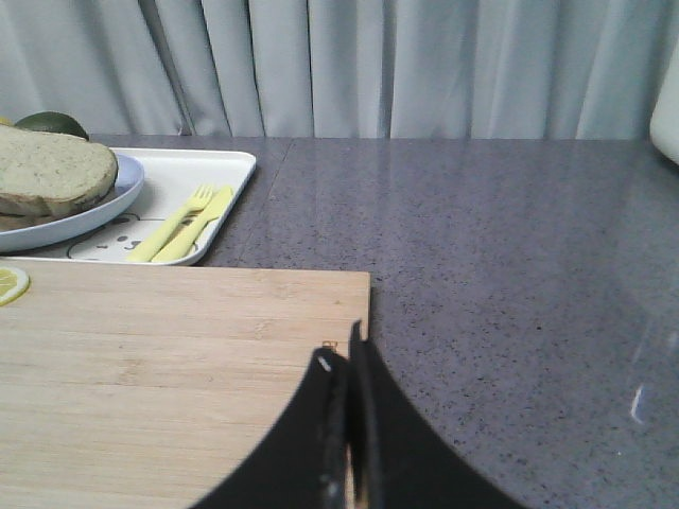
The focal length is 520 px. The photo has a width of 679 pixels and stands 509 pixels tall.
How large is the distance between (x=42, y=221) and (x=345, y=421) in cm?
46.0

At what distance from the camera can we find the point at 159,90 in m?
0.72

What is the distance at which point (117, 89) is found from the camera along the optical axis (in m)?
0.74

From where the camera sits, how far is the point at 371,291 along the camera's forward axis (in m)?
0.42

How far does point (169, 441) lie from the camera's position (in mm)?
276

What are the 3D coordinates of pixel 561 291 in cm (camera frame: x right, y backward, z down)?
(17.8, -41.6, 3.9)

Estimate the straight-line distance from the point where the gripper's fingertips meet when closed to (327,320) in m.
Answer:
0.24

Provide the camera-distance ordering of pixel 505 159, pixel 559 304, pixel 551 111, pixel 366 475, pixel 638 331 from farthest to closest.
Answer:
pixel 551 111 > pixel 505 159 > pixel 559 304 > pixel 638 331 > pixel 366 475

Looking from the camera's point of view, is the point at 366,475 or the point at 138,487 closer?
the point at 366,475

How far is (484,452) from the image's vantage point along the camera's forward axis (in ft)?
0.94

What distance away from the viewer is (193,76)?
0.71 meters

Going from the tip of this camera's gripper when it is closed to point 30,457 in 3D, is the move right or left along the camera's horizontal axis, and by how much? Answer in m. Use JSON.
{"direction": "left", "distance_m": 0.159}

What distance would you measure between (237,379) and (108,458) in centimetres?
7.8

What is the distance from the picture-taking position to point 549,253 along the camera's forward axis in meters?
0.47

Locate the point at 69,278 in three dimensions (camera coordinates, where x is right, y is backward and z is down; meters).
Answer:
(-0.208, -0.410, 0.028)

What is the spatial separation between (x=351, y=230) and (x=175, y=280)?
0.18 meters

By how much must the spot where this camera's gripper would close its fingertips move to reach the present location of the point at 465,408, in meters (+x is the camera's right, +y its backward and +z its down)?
(0.074, -0.197, 0.067)

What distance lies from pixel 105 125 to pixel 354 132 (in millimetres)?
365

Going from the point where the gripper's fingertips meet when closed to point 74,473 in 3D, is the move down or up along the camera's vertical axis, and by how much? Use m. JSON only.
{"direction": "down", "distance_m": 0.082}

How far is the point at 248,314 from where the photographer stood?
367 millimetres

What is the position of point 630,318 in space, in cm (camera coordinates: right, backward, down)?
(21.5, -38.5, 5.6)

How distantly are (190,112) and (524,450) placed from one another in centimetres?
62.9

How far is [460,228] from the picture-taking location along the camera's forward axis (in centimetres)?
50.8

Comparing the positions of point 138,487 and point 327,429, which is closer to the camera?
point 327,429

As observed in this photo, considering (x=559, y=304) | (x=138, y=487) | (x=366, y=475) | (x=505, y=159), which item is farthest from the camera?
(x=505, y=159)

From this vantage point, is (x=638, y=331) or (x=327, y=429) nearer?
(x=327, y=429)

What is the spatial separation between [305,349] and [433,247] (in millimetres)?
190
